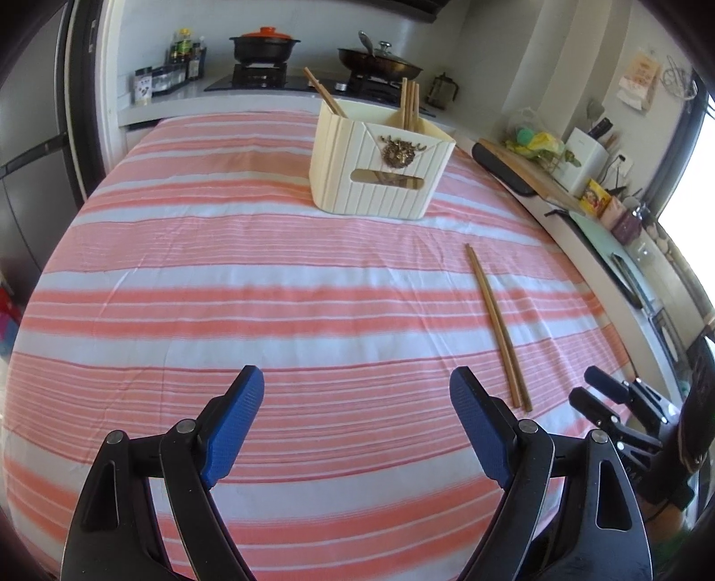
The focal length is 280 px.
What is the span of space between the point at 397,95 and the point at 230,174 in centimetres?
81.4

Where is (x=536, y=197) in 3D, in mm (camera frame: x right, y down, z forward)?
(412, -223, 502)

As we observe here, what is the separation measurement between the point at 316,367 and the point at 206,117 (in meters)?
0.669

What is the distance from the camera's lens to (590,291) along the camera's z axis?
0.398m

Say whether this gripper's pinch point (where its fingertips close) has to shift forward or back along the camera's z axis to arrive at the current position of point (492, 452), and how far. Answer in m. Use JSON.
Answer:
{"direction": "back", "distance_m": 0.062}

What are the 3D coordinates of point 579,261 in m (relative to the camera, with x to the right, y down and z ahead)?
(0.448, -0.068, 0.413)

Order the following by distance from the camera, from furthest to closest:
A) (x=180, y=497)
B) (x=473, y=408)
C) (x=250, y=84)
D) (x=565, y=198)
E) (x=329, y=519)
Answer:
(x=250, y=84)
(x=565, y=198)
(x=329, y=519)
(x=473, y=408)
(x=180, y=497)

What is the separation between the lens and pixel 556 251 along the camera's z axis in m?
0.455

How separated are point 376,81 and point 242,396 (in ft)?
3.529

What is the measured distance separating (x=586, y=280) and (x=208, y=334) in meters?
0.611

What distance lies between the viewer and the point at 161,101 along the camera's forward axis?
1.508 feet

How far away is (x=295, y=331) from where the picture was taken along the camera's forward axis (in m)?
0.218

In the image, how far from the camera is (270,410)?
0.173 meters

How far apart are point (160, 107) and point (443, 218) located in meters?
0.752

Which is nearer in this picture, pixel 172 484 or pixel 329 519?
pixel 172 484

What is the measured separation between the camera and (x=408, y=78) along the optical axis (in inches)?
29.98

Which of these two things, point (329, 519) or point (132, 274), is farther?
point (132, 274)

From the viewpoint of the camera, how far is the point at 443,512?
143 mm

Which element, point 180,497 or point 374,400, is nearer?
point 180,497

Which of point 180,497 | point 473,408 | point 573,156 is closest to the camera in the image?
point 180,497

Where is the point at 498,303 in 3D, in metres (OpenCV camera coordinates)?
(0.174, 0.009, 0.303)

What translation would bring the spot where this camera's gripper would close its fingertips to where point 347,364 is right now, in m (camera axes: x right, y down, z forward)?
(-0.006, 0.019, 0.080)

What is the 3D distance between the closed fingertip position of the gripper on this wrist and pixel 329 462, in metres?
0.082

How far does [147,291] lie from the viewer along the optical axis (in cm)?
20.1

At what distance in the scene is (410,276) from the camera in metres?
0.295

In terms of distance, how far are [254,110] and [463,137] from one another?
61.2cm

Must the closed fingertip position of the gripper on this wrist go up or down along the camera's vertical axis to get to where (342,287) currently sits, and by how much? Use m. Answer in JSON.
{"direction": "up", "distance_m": 0.043}
